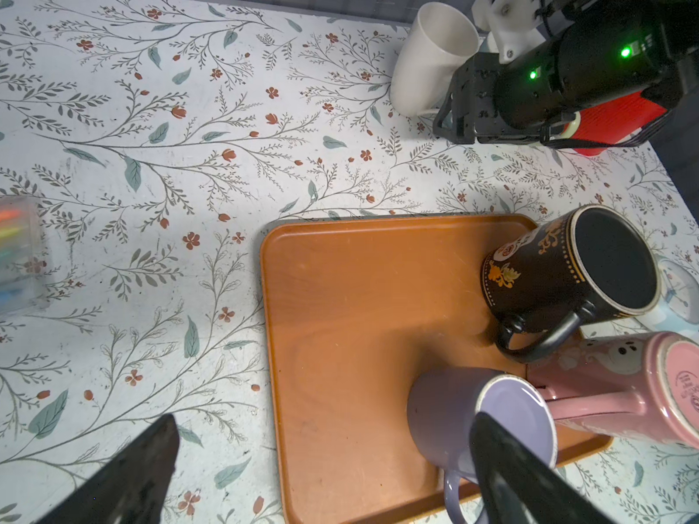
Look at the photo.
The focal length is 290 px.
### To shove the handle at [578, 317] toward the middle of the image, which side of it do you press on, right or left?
right

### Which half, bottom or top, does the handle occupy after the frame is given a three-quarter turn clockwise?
top

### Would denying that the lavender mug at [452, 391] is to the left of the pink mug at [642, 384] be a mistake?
yes

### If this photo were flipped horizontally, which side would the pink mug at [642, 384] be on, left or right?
left

